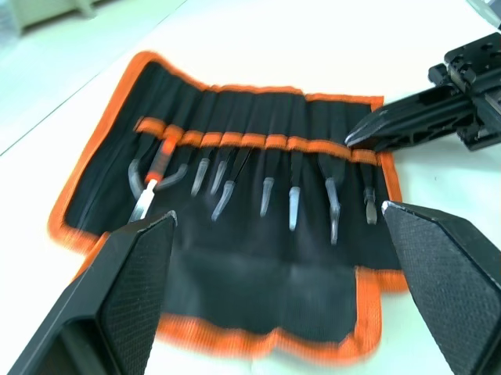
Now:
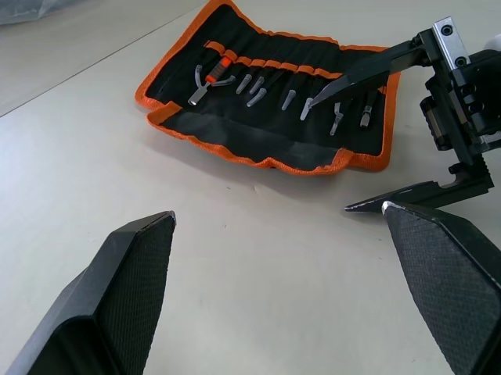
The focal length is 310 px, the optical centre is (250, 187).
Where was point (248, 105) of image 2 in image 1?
[215, 218]
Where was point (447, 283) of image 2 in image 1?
on the gripper
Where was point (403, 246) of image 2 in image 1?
on the gripper
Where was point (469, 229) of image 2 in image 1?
on the gripper
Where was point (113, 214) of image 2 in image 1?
out of view
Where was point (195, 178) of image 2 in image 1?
out of view
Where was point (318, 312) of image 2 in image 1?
out of view
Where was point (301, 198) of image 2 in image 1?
out of view
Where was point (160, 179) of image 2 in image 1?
out of view
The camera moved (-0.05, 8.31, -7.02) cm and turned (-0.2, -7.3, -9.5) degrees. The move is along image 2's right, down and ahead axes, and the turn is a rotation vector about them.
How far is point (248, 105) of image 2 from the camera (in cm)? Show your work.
Same point in image 1: (215, 218)
Lens distortion: small
Corrected for the turn = (215, 218) rotated by (0.2, 7.3, 9.5) degrees = (250, 214)
Shift in y = 214 - 105 = 109 px
Pixels from centre = 214 - 187 = 27 px
Depth = (focal length * move down - pixels from centre * move ahead) / shift = (310 * 8.31 - 27 * (-7.02)) / 109 = (2576.1 - (-189.54)) / 109 = 2765.64 / 109 = 25.4 cm
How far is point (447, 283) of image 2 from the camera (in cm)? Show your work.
Same point in image 1: it moves with the camera, so can't triangulate
Depth by eye ≈ 7.0 cm
